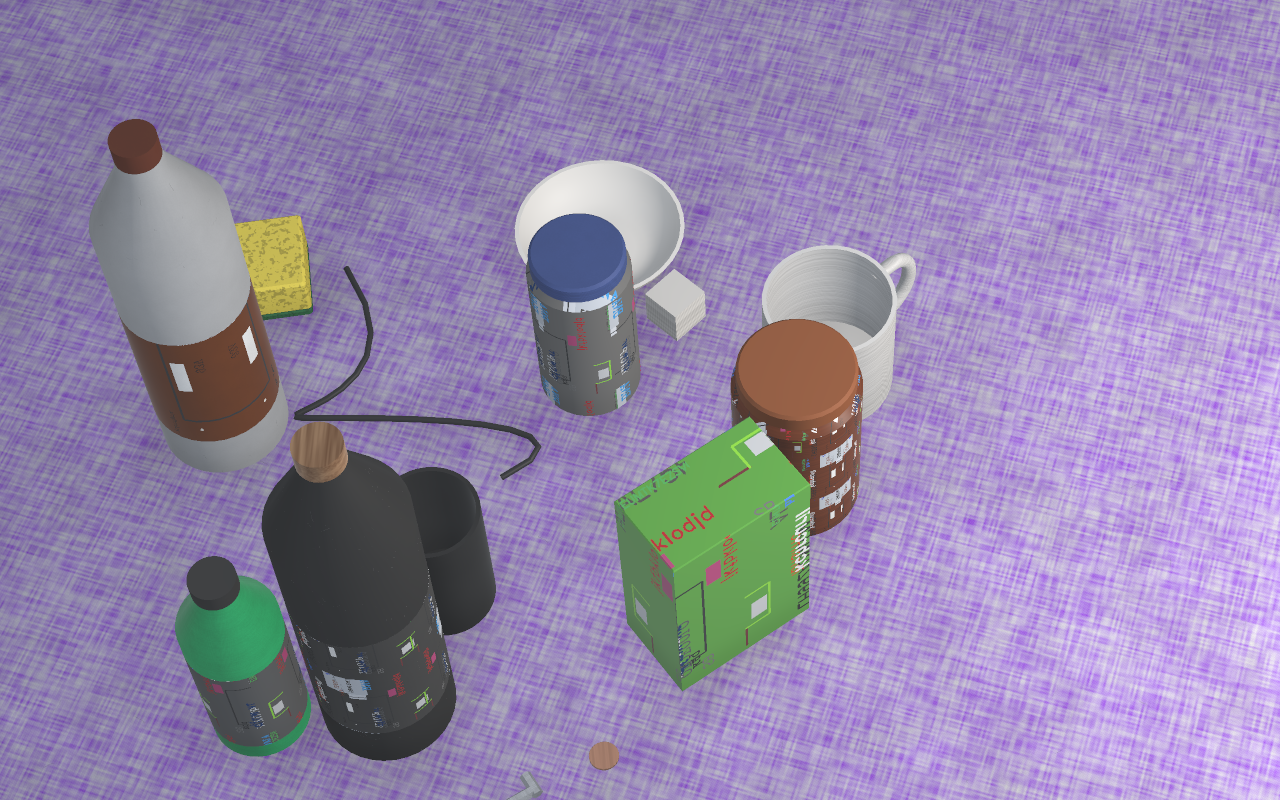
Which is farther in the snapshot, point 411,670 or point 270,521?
point 411,670

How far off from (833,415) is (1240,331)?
0.36m

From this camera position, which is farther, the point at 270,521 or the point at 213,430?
the point at 213,430

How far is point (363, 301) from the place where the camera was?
186.7 cm

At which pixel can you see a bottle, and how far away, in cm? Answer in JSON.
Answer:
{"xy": [359, 597], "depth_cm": 149.5}

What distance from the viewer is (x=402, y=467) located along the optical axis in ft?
5.88

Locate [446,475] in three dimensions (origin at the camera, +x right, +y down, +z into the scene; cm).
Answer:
(-12.4, 4.8, 167.0)

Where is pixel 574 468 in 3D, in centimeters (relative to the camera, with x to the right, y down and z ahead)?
(-4.5, 4.7, 178.7)

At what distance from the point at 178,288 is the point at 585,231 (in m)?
0.27

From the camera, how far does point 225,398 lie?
1728 millimetres

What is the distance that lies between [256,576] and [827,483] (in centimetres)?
39.0

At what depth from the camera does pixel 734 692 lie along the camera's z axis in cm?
168.7

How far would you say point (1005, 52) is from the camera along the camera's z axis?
197.2cm

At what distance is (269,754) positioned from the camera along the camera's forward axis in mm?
1678

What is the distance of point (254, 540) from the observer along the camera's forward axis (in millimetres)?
1767

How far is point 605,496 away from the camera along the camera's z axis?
1.77m

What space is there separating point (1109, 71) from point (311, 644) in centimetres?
78.4

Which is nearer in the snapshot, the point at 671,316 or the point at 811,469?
the point at 811,469
